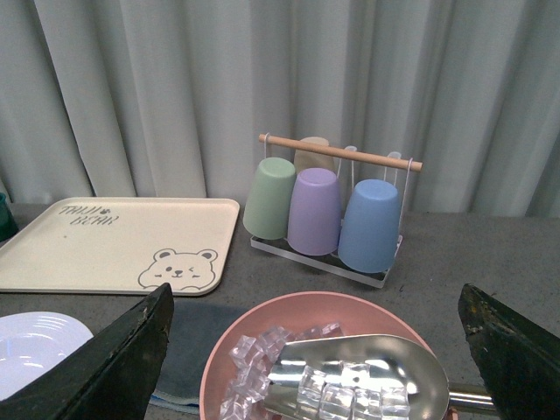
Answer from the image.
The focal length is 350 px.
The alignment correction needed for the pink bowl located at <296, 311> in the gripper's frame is 0.8 centimetres to the right and 19.9 centimetres down.
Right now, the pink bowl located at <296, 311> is 27.4 centimetres from the gripper tips.
